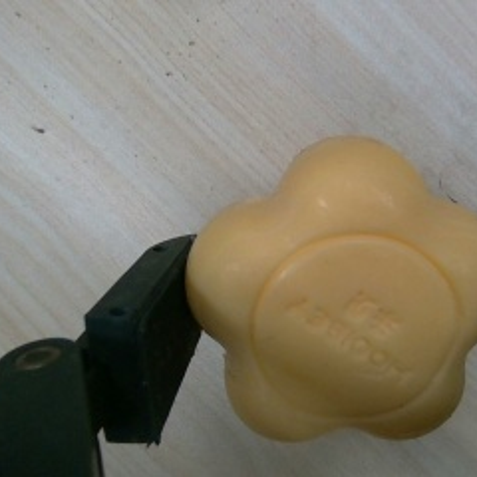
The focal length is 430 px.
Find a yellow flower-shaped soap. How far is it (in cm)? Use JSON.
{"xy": [352, 275], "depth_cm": 6.9}
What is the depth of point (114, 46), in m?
0.139
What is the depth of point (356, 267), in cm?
6.9
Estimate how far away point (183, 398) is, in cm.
14.4
